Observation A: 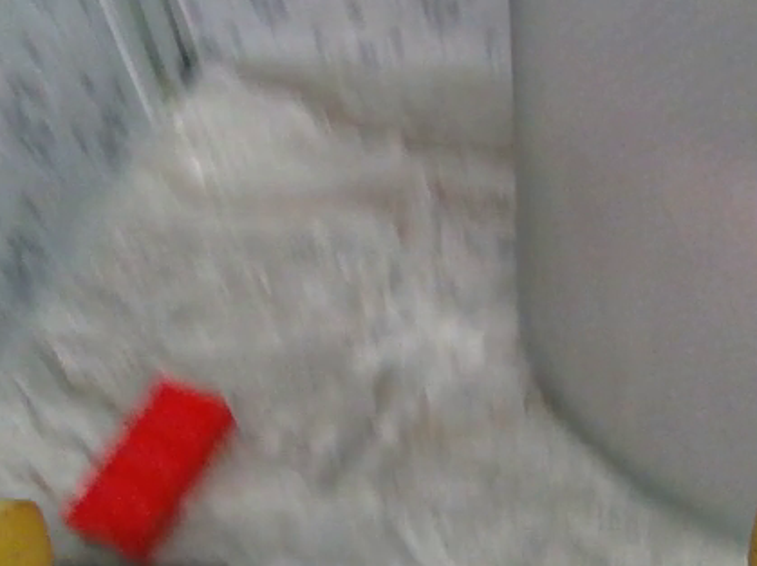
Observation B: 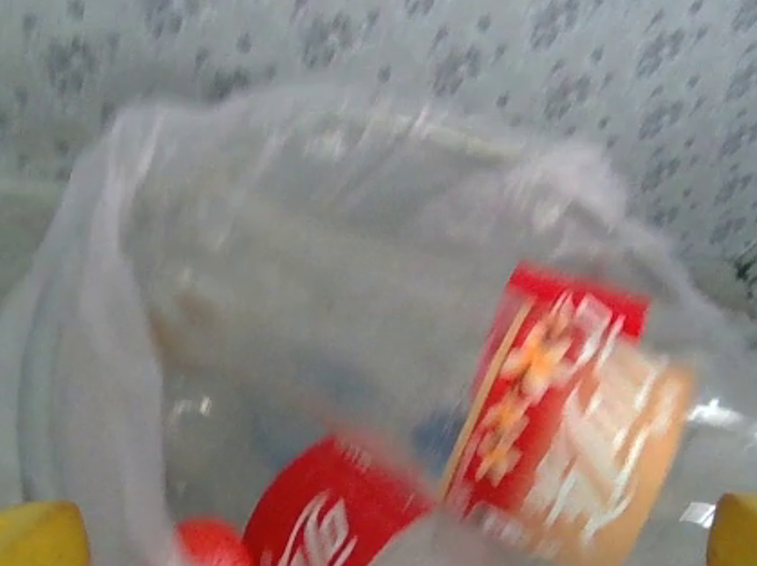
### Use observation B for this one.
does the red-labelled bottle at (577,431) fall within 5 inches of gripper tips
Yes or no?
yes

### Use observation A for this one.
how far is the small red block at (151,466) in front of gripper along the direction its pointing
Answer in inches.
5.1

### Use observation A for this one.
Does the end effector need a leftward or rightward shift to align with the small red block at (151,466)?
left

